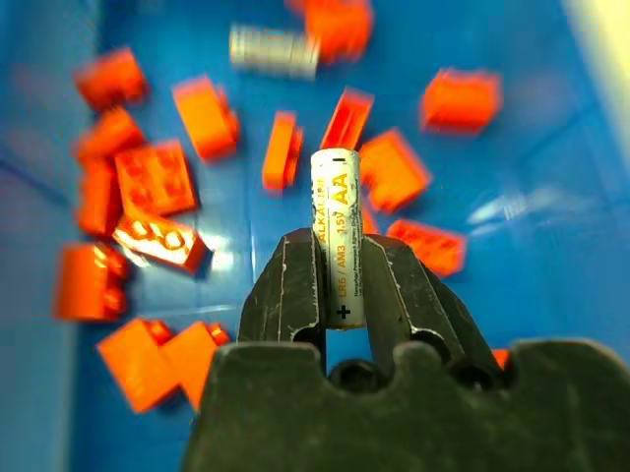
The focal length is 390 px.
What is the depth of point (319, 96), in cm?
20.2
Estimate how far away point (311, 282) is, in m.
0.072
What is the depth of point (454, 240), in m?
0.177
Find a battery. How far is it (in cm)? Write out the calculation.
Position in the image: (338, 221)
Edge pixels: (333, 148), (343, 329)
Size in pixels = sqrt((343 - 333)**2 + (329 - 148)**2) = 181 px
Physical size ~ 4.8 cm
Distance from the camera = focal length * physical size / size in pixels = 390 * 4.8 / 181 = 10.3 cm
